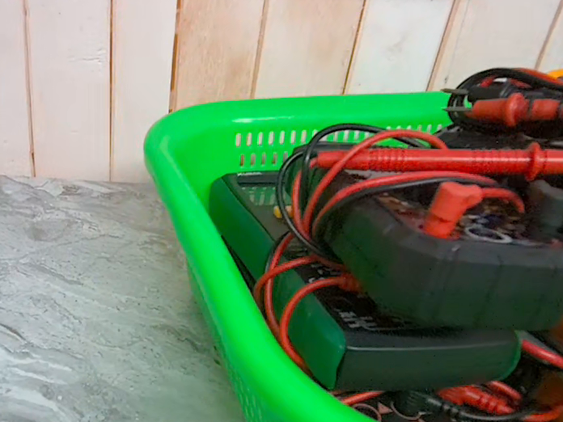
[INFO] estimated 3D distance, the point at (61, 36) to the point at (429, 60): 28.7 cm
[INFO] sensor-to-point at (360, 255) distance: 20.1 cm
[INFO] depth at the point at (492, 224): 21.1 cm
